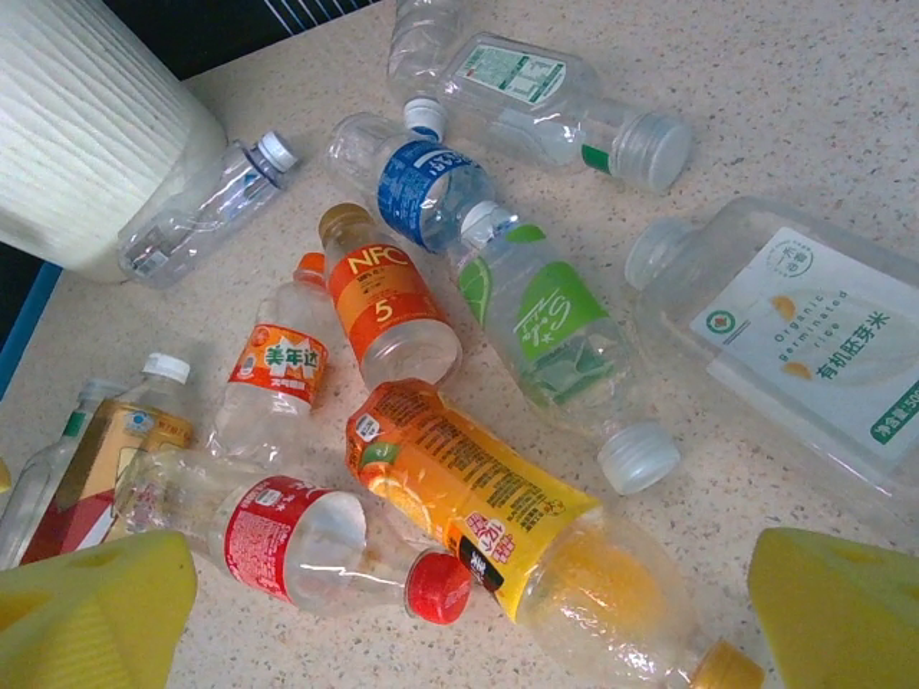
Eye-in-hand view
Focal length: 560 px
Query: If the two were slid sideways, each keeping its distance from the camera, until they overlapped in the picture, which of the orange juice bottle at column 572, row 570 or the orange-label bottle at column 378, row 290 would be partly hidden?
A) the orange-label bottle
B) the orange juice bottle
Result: A
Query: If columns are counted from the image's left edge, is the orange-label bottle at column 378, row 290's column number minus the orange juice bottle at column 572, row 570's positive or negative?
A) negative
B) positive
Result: A
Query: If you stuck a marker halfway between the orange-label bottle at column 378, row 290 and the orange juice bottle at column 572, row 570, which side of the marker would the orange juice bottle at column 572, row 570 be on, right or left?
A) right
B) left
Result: A
